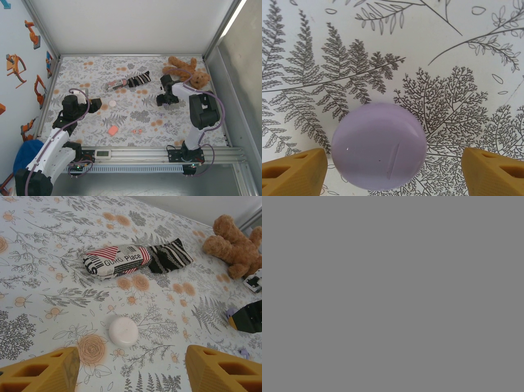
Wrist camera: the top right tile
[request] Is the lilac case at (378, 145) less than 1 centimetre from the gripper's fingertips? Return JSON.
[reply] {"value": false}
